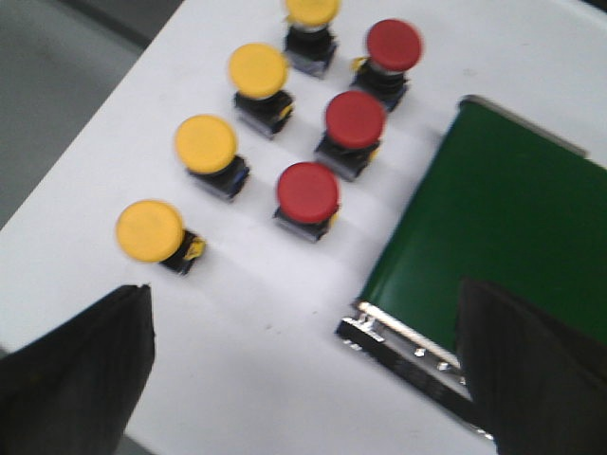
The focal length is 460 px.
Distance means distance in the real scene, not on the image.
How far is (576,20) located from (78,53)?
1.21 m

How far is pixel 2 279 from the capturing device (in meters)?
0.33

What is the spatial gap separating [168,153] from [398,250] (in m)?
0.19

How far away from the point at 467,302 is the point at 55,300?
0.30m

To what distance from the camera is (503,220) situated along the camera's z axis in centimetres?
27.8

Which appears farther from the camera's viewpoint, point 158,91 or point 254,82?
point 158,91

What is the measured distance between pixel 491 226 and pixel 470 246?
1.8 cm

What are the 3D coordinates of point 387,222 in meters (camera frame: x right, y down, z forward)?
(0.062, 0.012, 0.346)

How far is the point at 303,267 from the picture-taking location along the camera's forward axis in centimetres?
33.5

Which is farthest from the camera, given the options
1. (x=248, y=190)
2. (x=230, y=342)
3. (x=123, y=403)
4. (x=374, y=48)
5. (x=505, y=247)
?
(x=248, y=190)

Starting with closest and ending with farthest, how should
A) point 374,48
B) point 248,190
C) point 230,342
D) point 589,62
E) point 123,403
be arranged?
1. point 123,403
2. point 374,48
3. point 230,342
4. point 248,190
5. point 589,62

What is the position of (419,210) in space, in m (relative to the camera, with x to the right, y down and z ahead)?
(0.069, 0.003, 0.279)

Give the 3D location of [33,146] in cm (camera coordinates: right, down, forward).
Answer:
(-67.9, -15.1, 117.7)

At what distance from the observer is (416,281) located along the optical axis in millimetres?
266

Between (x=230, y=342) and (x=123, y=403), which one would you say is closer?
(x=123, y=403)

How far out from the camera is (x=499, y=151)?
0.29 metres

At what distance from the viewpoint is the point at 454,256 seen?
0.27m

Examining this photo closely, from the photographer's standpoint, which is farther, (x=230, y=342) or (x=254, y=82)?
(x=230, y=342)

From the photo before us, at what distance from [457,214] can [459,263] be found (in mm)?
29

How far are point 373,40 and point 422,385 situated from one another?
8.36 inches

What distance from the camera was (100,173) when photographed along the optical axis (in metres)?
0.35

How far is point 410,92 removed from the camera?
374 mm

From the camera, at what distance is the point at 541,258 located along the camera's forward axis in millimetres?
273
